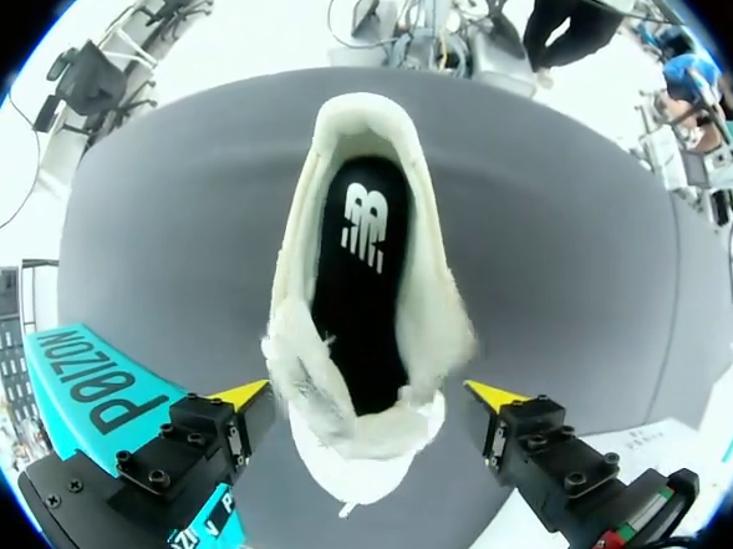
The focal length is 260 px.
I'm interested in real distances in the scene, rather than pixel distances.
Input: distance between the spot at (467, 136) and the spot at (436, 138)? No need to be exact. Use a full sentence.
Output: The real-world distance between the spot at (467, 136) and the spot at (436, 138) is approximately 3 cm.
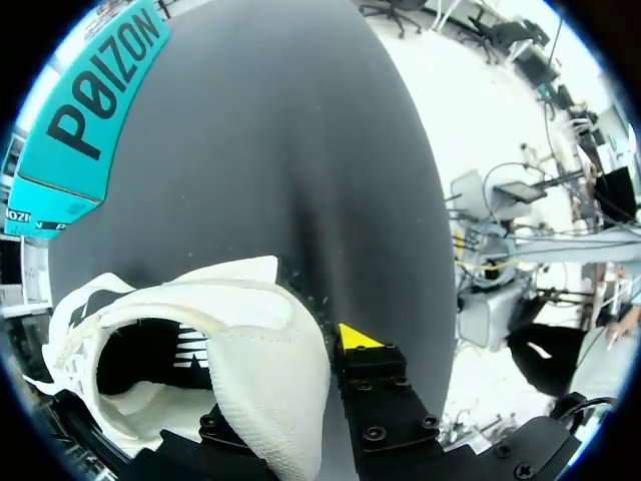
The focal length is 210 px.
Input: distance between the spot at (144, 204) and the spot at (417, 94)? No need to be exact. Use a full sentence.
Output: The real-world distance between the spot at (144, 204) and the spot at (417, 94) is approximately 151 cm.
